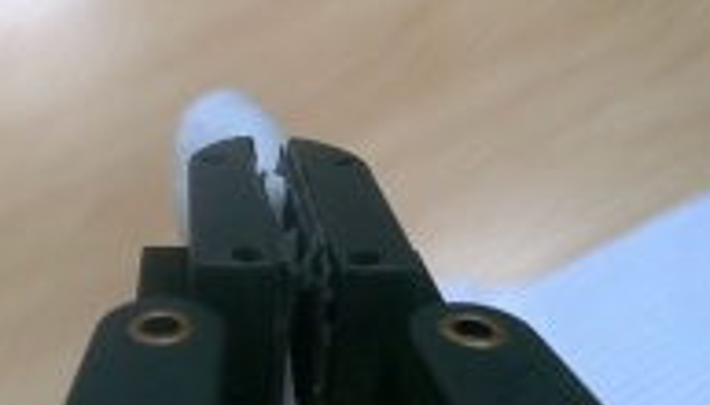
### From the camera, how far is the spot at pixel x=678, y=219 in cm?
Approx. 27.2 cm

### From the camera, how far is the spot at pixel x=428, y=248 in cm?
Approx. 25.2 cm

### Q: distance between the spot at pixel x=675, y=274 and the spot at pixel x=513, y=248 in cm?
Approx. 4.7 cm

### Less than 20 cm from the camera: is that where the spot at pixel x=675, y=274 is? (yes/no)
No

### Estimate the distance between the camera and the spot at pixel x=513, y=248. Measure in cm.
Approx. 25.7 cm

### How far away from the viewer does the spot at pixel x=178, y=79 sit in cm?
Approx. 27.6 cm

